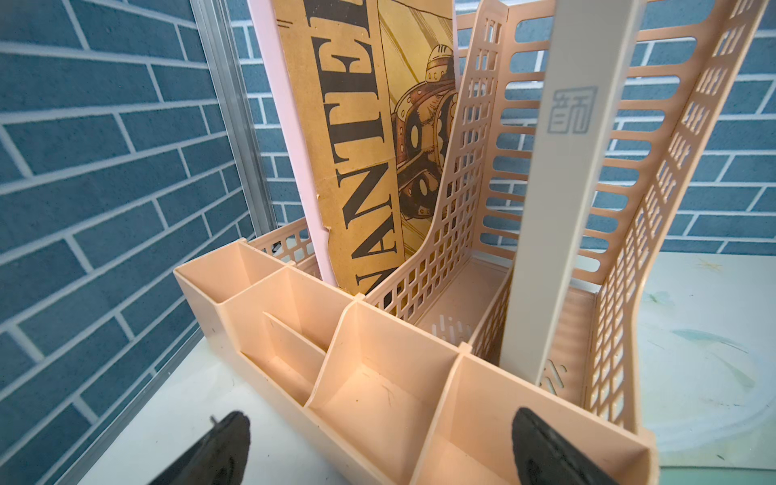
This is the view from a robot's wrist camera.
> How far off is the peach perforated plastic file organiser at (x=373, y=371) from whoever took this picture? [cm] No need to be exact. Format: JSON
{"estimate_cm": 22}
